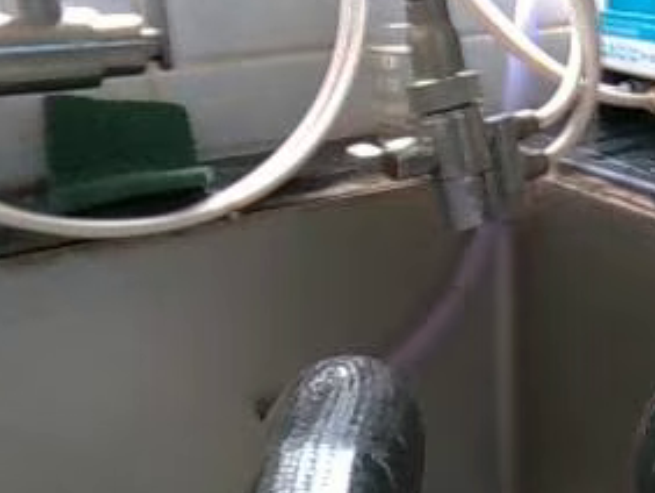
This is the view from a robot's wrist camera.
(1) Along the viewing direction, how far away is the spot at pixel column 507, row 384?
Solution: 50.2cm
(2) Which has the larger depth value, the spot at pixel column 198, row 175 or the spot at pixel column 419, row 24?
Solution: the spot at pixel column 198, row 175
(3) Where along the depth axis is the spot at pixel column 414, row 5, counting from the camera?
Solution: 31.5cm
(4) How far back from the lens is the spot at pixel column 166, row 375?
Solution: 43.4cm
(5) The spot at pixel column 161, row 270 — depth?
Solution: 42.0cm
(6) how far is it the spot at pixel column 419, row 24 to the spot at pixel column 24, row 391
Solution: 22.9cm
